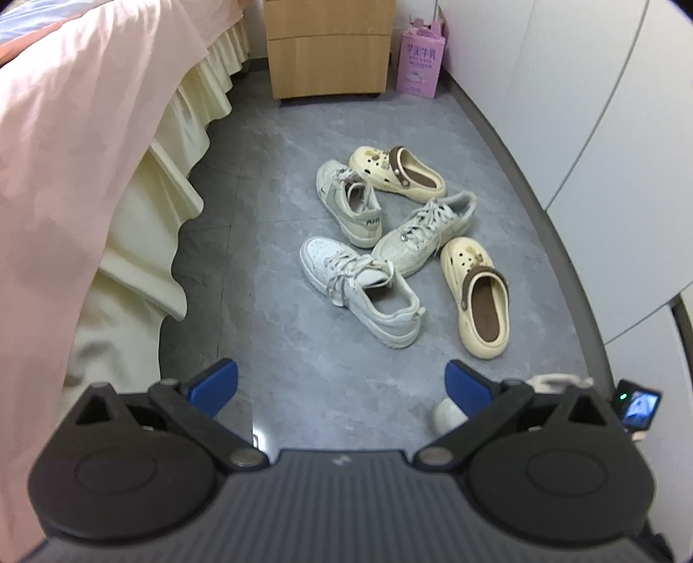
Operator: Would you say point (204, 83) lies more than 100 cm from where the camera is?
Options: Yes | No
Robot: No
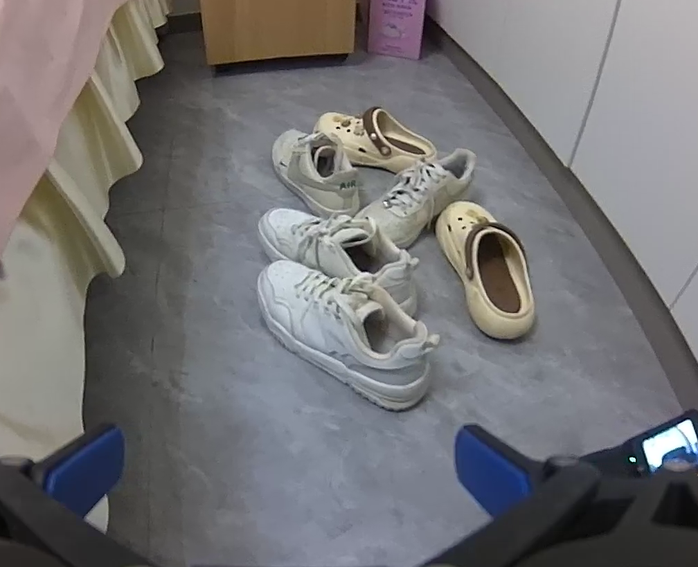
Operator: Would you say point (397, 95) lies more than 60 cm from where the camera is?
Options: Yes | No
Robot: Yes
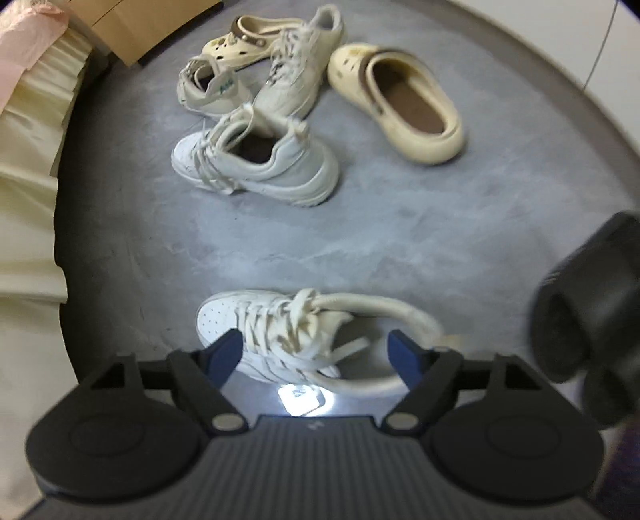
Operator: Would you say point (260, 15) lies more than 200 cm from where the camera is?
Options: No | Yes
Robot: No
